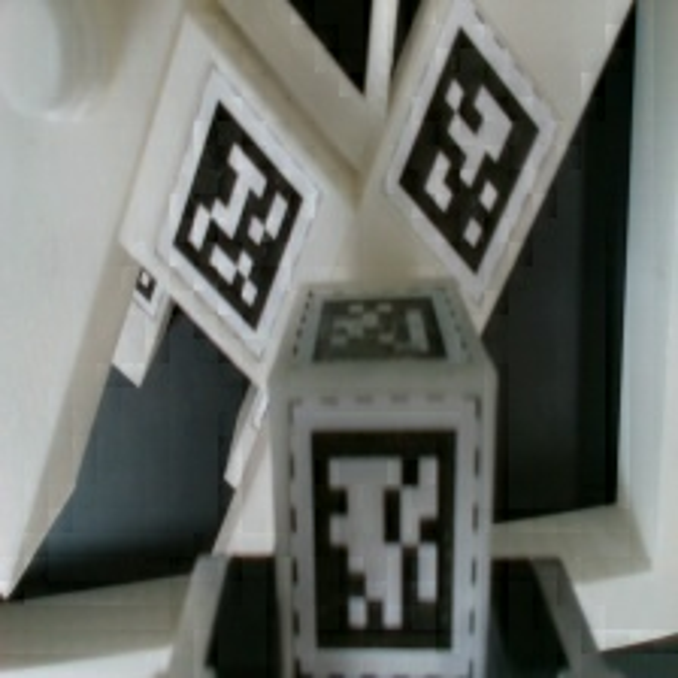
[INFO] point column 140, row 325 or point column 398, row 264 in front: Point column 398, row 264.
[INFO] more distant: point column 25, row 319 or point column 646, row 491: Point column 646, row 491.
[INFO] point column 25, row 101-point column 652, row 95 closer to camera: Point column 25, row 101.
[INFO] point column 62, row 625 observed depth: 0.215 m.
